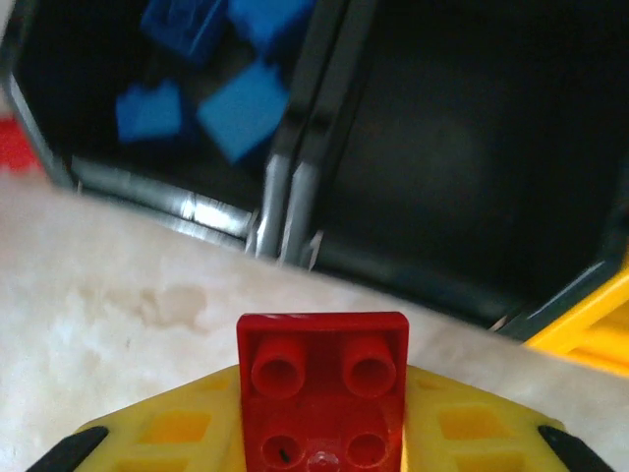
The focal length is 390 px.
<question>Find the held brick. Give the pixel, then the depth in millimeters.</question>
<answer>(322, 393), 74 millimetres</answer>
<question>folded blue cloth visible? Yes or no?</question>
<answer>no</answer>
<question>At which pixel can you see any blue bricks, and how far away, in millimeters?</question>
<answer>(241, 109), 184 millimetres</answer>
